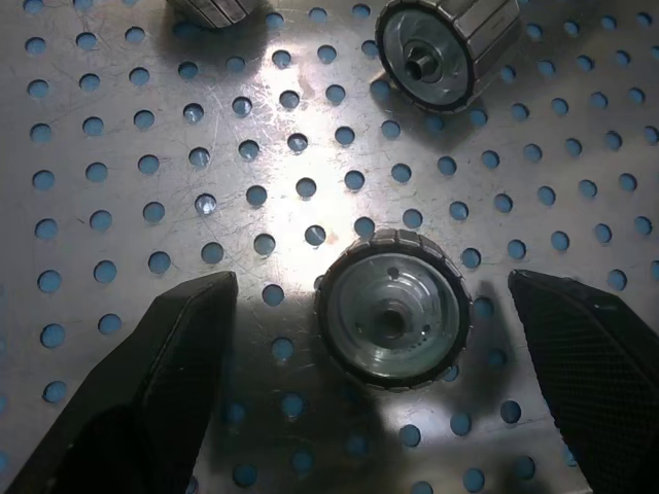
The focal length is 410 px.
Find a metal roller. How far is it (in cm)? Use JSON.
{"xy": [443, 48], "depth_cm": 10.5}
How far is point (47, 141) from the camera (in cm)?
11.5
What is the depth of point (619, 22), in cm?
14.2
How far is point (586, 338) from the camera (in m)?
0.073
